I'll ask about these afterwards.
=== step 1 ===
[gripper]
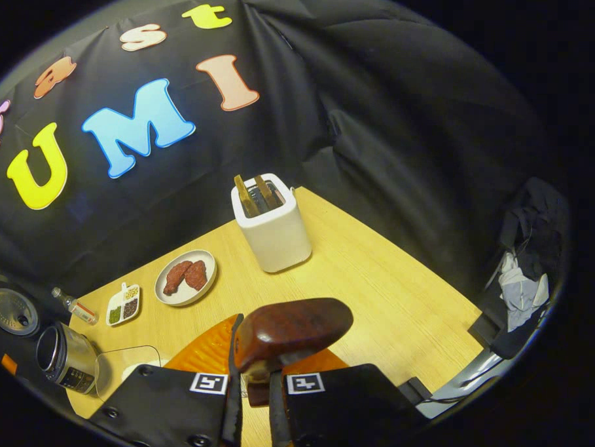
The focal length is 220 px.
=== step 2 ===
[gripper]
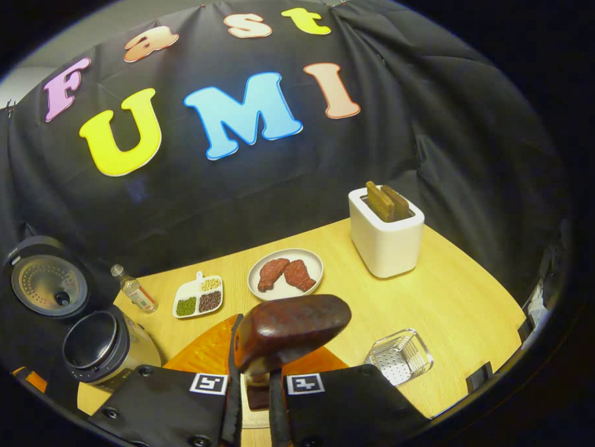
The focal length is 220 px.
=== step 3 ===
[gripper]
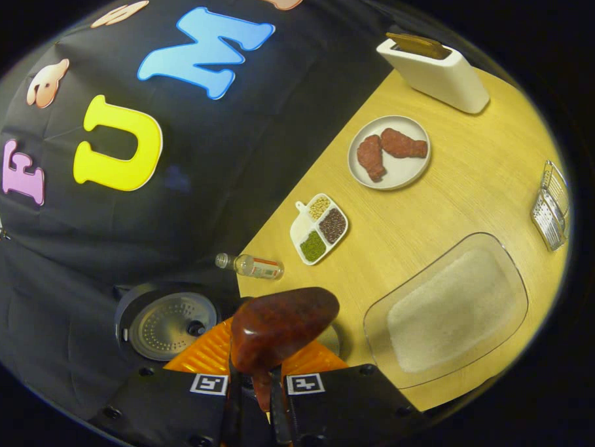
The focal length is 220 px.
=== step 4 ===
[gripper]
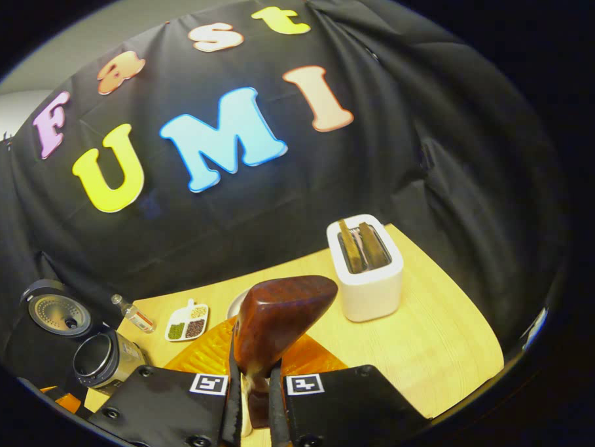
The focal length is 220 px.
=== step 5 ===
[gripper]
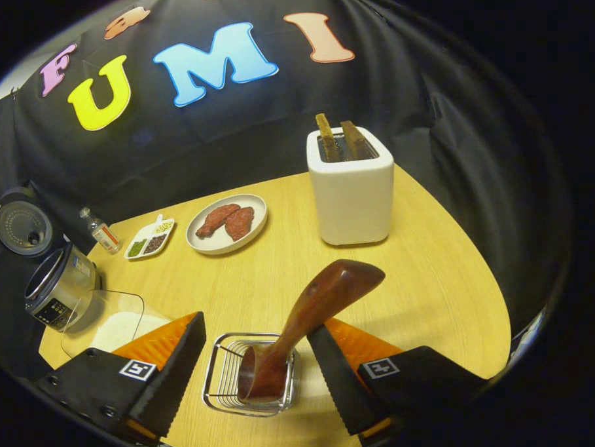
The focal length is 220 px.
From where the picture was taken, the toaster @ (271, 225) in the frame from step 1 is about thirty-six centimetres away.
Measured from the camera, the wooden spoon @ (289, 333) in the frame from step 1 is six centimetres away.
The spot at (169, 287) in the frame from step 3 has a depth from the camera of twenty-nine centimetres.
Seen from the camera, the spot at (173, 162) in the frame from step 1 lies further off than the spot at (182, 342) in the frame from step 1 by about twenty-six centimetres.
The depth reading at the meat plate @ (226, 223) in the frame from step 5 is forty-five centimetres.
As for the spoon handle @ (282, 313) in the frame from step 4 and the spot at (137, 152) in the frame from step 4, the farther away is the spot at (137, 152) in the frame from step 4.
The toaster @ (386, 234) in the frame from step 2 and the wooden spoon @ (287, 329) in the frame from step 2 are thirty-nine centimetres apart.
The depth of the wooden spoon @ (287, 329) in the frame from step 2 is five centimetres.
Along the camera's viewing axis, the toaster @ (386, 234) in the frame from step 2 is forty centimetres out.
